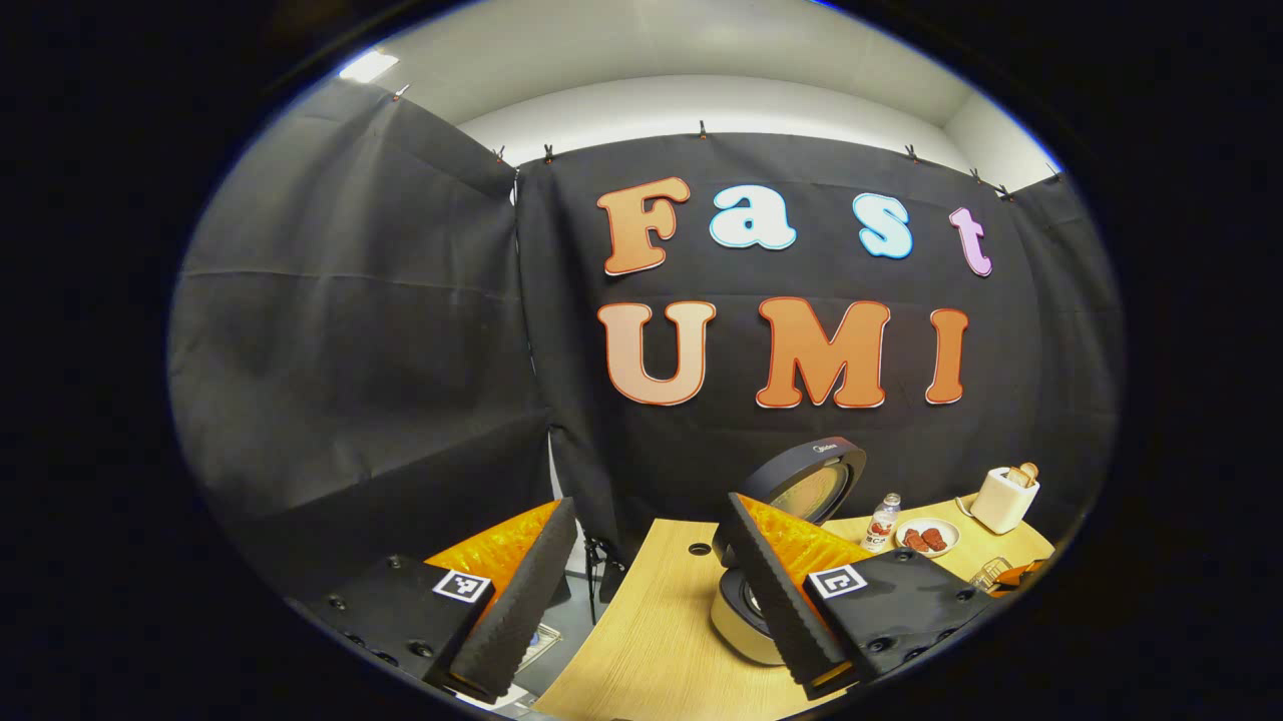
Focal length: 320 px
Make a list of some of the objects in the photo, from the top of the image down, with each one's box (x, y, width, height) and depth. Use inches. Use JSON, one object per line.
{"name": "orange letter", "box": [596, 177, 94, 98], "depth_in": 32.9}
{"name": "blue white letter", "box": [710, 185, 87, 65], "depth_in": 29.1}
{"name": "blue white letter", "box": [852, 193, 60, 65], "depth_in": 24.7}
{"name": "orange letter", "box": [757, 297, 133, 111], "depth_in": 28.9}
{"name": "orange letter", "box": [597, 301, 119, 105], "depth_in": 34.6}
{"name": "clear bottle", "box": [861, 493, 40, 61], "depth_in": 18.0}

